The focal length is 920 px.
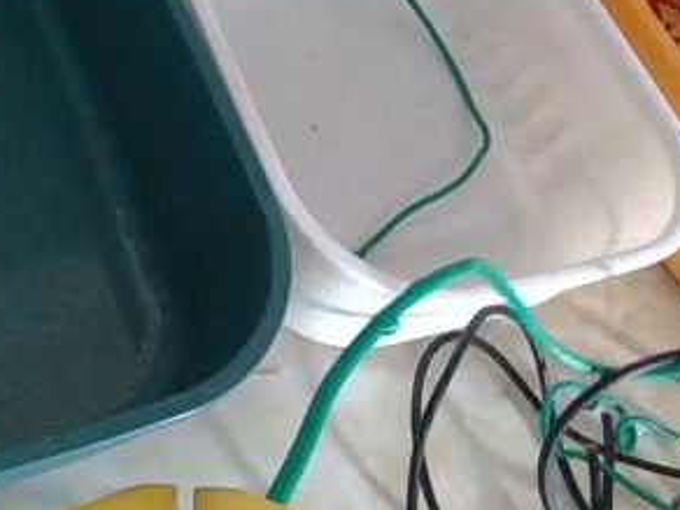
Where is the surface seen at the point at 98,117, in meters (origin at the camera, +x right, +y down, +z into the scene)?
(-0.083, -0.047, 0.308)

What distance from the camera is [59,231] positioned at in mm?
285

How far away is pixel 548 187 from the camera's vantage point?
0.383 meters

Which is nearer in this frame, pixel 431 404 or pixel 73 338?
pixel 73 338

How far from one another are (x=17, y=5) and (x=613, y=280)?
25.4cm

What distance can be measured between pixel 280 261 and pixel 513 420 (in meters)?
0.129

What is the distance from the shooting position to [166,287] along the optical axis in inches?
11.30

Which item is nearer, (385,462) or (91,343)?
(91,343)

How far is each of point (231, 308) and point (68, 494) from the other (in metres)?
0.070

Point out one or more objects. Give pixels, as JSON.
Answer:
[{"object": "green cable", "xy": [324, 394]}]

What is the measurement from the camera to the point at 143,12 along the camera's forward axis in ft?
0.914

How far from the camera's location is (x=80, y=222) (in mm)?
290

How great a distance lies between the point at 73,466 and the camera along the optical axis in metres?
0.257

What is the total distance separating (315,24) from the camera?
38.2 centimetres

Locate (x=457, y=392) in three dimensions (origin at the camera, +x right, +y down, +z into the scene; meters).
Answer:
(0.039, 0.046, 0.327)

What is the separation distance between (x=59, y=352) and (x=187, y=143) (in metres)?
0.074

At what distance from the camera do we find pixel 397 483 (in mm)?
300
